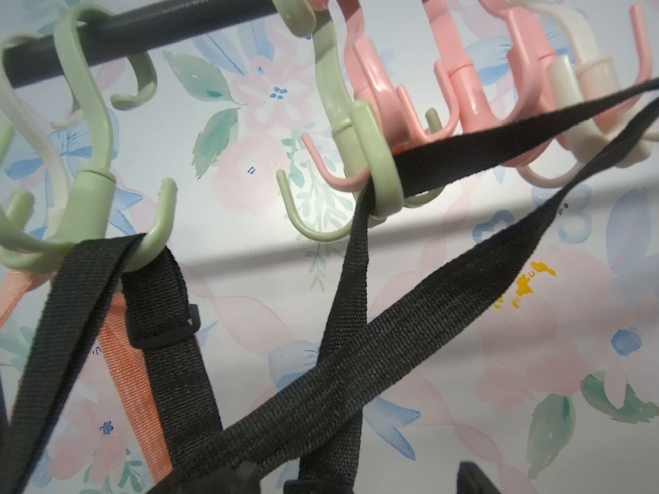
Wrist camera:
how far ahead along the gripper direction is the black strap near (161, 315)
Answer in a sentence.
Along where the gripper points, the separation between its tips and the black strap near (161, 315) is 6.4 centimetres.

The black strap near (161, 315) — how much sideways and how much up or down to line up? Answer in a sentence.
The horizontal and vertical correction to target the black strap near (161, 315) is 8.6 centimetres to the left and 0.9 centimetres up.

